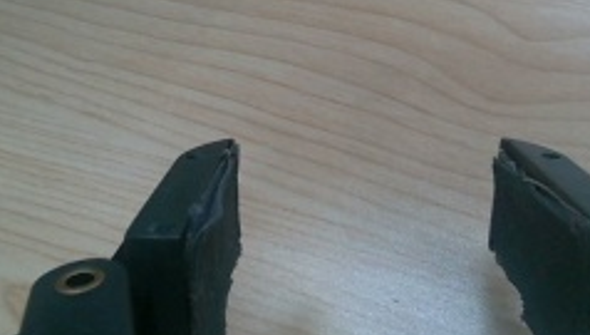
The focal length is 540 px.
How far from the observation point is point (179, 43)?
0.186 m

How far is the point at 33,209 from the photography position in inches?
6.33

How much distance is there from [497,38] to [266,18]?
0.248 ft

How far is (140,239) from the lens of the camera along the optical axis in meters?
0.070

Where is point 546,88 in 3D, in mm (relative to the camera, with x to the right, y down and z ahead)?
(69, -22, 142)

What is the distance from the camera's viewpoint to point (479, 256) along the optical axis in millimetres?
123

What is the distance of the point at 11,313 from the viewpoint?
143 mm

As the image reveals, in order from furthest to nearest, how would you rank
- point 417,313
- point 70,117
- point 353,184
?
point 70,117 > point 353,184 > point 417,313

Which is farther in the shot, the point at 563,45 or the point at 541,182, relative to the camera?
the point at 563,45

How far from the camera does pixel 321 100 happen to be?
0.158 metres

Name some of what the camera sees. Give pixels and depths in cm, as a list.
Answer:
- table (355,13): 17.4 cm

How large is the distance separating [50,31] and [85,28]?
1.5 cm

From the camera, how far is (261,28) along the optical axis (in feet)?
0.593

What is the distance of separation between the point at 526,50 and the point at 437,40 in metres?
0.026

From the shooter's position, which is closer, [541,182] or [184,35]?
[541,182]

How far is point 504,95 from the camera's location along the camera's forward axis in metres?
0.144

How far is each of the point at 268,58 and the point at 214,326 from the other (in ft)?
0.354

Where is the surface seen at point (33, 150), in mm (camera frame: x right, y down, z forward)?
(-82, -6, 174)
